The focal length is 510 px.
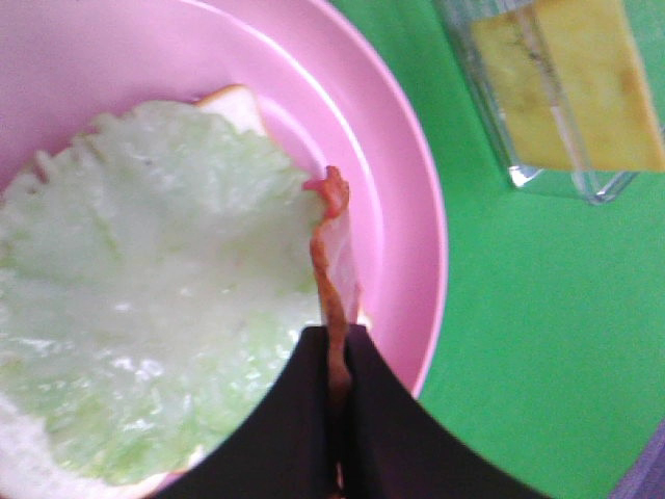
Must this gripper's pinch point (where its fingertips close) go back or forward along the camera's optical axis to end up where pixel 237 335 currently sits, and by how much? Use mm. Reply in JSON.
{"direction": "forward", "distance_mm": 51}

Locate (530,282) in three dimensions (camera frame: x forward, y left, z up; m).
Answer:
(0.296, -0.114, -0.032)

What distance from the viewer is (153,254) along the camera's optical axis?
0.156 meters

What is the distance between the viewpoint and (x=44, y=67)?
0.515 feet

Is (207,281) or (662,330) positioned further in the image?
(662,330)

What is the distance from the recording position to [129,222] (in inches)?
6.05

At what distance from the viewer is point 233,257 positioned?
6.69 inches

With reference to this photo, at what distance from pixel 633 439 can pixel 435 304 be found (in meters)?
0.252

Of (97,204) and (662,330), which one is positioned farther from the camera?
(662,330)

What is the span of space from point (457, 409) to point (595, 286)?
0.133 meters

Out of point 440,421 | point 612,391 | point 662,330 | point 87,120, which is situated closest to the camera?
point 87,120

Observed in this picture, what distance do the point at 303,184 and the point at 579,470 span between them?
0.909 feet

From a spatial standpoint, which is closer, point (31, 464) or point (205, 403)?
point (31, 464)

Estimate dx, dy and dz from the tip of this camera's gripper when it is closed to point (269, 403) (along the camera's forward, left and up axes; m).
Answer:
(-0.037, 0.010, 0.003)

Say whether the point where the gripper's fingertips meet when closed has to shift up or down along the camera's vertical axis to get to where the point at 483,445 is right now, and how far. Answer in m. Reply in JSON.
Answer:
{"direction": "down", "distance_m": 0.086}

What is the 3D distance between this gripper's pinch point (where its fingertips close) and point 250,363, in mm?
63

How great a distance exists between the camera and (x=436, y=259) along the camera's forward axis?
21.5 centimetres

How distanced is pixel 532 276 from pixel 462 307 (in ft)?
0.186

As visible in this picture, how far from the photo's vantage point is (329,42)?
0.190 m

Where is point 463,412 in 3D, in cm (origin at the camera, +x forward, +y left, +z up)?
(27.0, -7.0, -9.7)

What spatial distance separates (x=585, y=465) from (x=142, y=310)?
0.309 metres

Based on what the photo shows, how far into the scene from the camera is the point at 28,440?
14.3 centimetres

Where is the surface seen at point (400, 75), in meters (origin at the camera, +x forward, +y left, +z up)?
(0.241, -0.033, 0.071)

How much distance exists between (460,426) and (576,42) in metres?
0.191

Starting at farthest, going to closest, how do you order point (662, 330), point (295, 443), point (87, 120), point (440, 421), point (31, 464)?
point (662, 330) → point (440, 421) → point (87, 120) → point (31, 464) → point (295, 443)

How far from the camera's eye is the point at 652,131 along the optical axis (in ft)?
0.662

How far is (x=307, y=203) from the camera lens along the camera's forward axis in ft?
0.610
